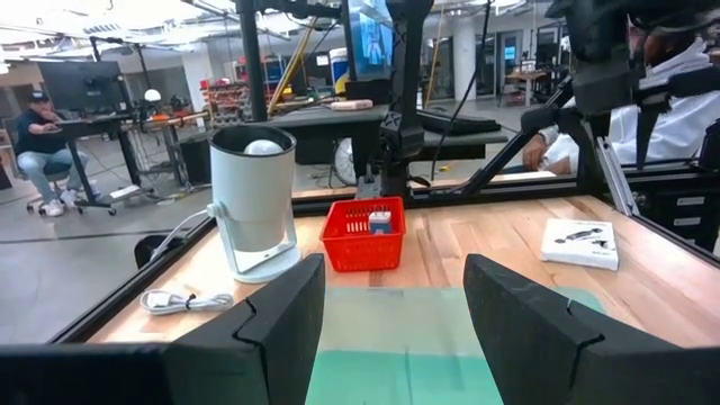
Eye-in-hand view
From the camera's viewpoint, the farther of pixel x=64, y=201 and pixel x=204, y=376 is pixel x=64, y=201.
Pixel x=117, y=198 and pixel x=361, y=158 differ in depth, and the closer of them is pixel x=361, y=158.
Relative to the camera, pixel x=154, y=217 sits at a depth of 3.3 m.
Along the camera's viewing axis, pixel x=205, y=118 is 4.1 m out.
